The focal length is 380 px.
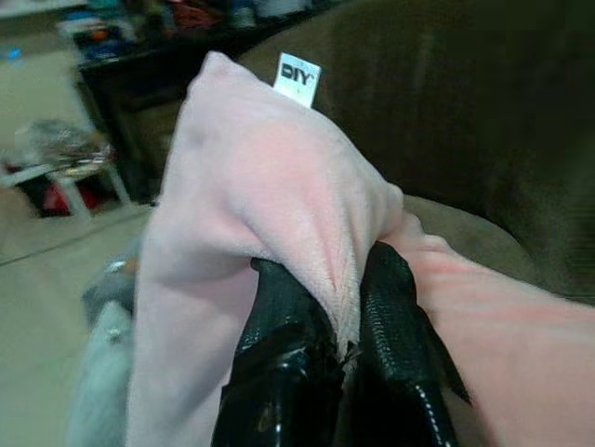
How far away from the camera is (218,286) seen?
0.110m

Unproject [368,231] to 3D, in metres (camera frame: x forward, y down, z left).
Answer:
(0.078, 0.002, -0.015)

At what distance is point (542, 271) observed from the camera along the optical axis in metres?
0.425

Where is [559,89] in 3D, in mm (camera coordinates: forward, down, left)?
(437, -152, -304)

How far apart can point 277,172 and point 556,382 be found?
7.4 cm

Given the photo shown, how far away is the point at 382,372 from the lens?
5.8cm

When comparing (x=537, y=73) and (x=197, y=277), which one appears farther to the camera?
(x=537, y=73)

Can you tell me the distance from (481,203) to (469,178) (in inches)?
1.70

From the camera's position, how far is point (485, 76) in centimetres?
54.7

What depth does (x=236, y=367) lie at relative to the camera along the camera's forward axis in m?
0.061

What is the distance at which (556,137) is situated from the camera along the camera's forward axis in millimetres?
420

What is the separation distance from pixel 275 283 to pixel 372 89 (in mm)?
692

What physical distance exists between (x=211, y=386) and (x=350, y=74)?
701 mm

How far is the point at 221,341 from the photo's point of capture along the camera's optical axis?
0.114 metres

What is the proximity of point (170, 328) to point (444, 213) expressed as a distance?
0.574m

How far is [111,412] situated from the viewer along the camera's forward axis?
0.432m

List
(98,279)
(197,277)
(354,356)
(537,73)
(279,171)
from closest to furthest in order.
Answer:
(354,356), (279,171), (197,277), (537,73), (98,279)

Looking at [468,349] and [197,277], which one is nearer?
[468,349]

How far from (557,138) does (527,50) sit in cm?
15.6

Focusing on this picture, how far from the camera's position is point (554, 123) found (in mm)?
430

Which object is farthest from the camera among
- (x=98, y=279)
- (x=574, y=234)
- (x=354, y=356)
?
(x=98, y=279)

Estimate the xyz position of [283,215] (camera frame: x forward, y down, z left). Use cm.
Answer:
(7.6, -0.1, 0.3)

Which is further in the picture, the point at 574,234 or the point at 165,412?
the point at 574,234
